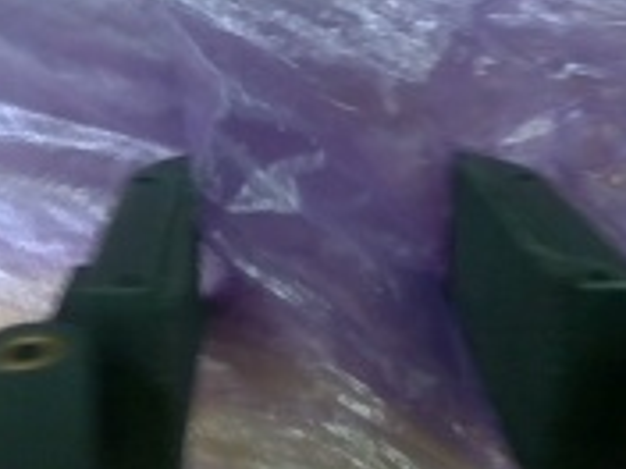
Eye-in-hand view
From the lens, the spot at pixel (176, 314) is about 7.2 cm away.
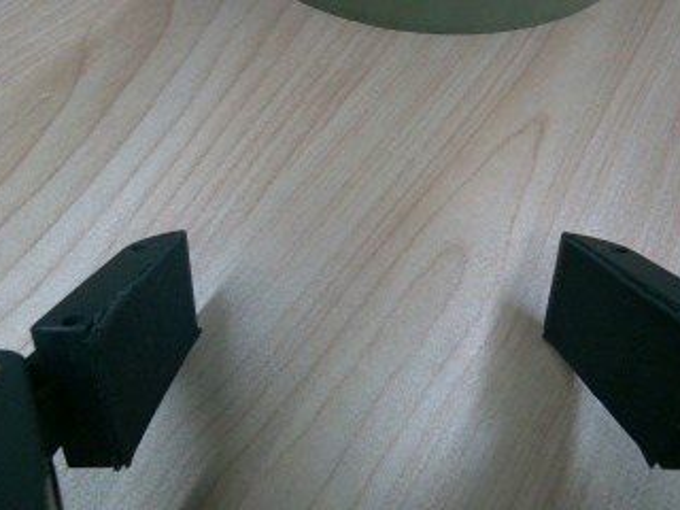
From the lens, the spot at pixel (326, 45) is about 14.1 cm away.
